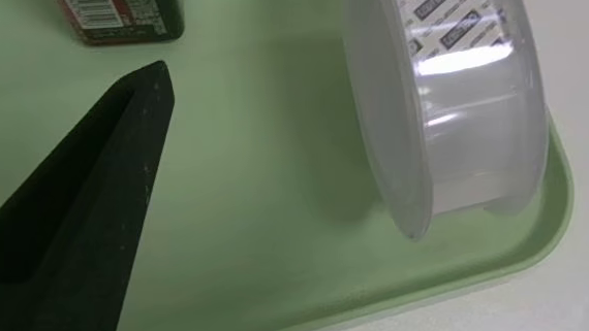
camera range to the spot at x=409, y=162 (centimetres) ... 19
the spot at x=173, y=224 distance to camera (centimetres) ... 26
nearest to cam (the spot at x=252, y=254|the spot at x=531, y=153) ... spot at x=531, y=153
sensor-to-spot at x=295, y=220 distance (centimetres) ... 26
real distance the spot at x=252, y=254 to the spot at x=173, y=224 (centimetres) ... 3
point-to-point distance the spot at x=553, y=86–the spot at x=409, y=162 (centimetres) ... 12
